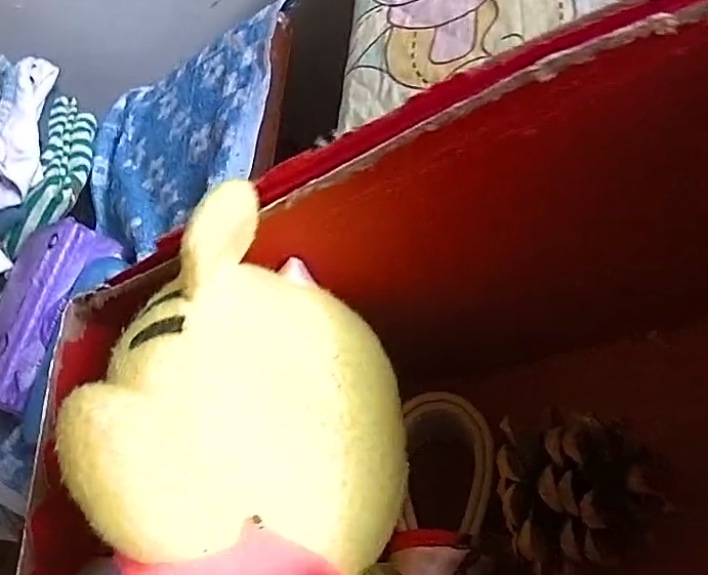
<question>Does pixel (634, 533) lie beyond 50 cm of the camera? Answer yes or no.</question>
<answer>no</answer>
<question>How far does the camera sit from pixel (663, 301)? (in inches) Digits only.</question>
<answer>8.8</answer>
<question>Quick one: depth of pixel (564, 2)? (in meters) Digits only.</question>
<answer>0.343</answer>
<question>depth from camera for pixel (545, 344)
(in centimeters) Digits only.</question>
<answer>25.8</answer>
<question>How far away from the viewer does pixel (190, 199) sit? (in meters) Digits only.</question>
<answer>0.539</answer>
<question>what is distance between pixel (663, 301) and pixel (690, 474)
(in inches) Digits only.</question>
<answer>2.1</answer>
